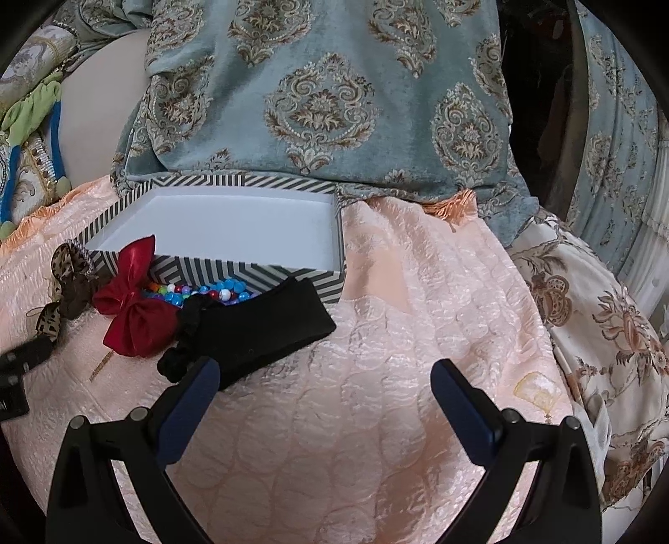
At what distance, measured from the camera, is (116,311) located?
15.7 cm

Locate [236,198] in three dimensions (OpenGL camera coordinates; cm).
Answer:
(-14.0, 14.1, -37.8)

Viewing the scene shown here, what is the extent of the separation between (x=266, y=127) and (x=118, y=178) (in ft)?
1.166

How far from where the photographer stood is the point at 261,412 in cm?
13.9

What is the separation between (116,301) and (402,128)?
482 millimetres

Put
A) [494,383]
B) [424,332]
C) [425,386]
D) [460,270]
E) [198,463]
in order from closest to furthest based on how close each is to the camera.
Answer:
[198,463] → [494,383] → [425,386] → [424,332] → [460,270]

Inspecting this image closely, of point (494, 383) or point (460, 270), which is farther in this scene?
point (460, 270)

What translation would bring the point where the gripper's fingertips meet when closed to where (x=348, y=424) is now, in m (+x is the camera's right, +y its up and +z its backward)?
(0.014, -0.048, -0.010)

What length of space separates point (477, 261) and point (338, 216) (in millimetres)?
216

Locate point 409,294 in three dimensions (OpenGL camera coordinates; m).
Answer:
(0.089, -0.009, -0.253)

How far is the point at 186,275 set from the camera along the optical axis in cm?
21.0

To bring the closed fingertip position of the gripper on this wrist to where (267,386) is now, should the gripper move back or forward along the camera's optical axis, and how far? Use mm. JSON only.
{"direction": "forward", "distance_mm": 26}

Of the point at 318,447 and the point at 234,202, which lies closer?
the point at 318,447

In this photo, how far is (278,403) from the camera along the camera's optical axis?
14.6cm

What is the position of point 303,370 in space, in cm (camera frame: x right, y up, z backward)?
(-1.4, -5.8, -17.0)

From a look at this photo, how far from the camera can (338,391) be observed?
0.160 meters

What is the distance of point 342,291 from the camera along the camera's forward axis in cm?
24.2

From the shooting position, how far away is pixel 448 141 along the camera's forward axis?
0.408 metres

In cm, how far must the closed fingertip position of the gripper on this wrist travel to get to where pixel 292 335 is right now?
4.3

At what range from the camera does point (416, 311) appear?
0.768 ft

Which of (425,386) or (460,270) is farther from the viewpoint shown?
(460,270)

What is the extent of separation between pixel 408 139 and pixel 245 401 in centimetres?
46.2

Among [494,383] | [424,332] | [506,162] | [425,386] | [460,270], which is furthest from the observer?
[506,162]

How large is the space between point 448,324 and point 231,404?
19.8 centimetres

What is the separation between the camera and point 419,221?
0.331m

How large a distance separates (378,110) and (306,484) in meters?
0.515

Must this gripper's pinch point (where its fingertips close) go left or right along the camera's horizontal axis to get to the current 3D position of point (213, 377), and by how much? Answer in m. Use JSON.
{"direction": "left", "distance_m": 0.047}
